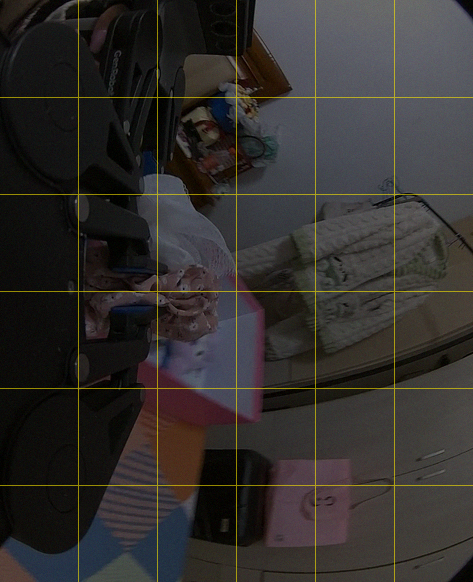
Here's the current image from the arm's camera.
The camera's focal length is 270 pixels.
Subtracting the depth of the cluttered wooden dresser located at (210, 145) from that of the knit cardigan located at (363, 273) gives -248 mm.
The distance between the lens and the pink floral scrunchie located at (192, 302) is 150 mm.
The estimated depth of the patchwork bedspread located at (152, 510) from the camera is 257 mm.
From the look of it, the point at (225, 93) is 978 mm from the camera.
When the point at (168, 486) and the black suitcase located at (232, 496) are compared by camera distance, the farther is the black suitcase located at (232, 496).
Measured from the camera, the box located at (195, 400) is 282 mm away.
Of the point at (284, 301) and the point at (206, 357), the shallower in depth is the point at (206, 357).
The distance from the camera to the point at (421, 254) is 854 mm.
